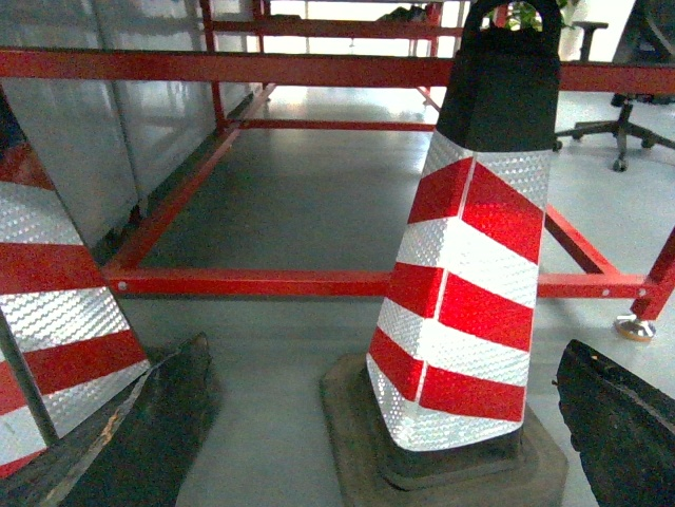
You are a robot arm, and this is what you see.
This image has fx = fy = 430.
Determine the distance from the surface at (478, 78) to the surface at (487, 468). about 21.3 inches
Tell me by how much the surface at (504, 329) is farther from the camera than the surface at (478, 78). about 4.6 inches
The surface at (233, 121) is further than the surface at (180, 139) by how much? about 14.8 inches
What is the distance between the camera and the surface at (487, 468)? about 25.0 inches
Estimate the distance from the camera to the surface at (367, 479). about 25.0 inches
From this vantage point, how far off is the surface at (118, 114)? about 44.1 inches
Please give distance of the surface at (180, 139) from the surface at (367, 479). about 53.8 inches
